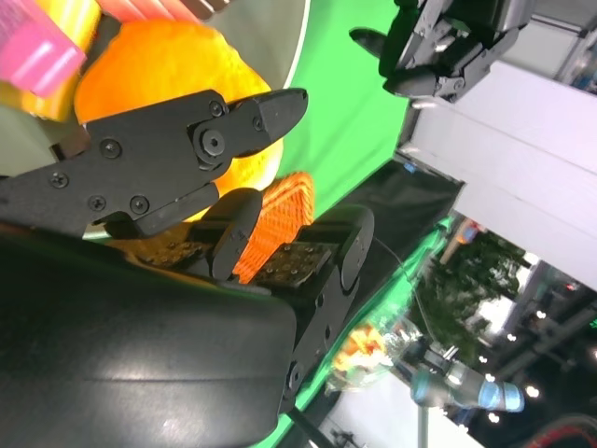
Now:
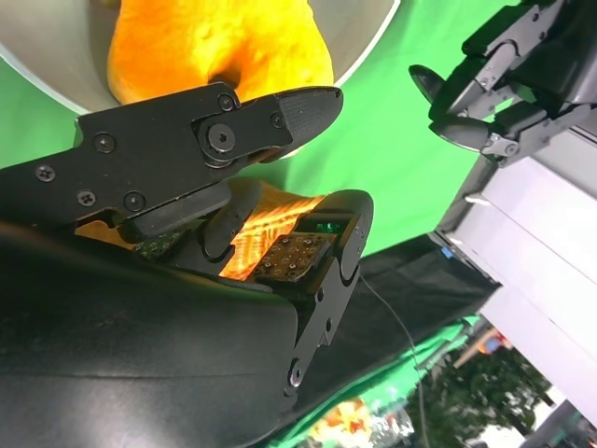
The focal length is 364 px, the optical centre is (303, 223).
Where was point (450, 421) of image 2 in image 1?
[448, 309]
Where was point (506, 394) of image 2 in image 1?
[491, 270]
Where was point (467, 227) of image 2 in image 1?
[421, 132]
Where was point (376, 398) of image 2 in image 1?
[381, 316]
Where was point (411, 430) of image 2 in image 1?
[418, 334]
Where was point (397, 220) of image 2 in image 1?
[359, 160]
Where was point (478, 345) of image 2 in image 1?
[457, 237]
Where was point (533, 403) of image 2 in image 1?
[514, 270]
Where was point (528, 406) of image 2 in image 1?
[511, 274]
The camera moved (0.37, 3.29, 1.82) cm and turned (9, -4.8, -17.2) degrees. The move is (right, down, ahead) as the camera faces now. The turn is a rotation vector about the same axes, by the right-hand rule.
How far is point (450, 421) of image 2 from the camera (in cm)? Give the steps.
In image 1: (448, 309)
Lens distortion: small
Corrected for the turn = (448, 309) rotated by (-9, 4.8, 17.2) degrees = (450, 425)
Shift in y = 425 - 421 = 4 px, too small to triangulate
Estimated depth ≈ 358.9 cm
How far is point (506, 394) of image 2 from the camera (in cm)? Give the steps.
In image 1: (491, 270)
Lens distortion: small
Corrected for the turn = (491, 270) rotated by (-9, 4.8, 17.2) degrees = (507, 397)
Shift in y = 397 - 394 = 3 px, too small to triangulate
Estimated depth ≈ 380.6 cm
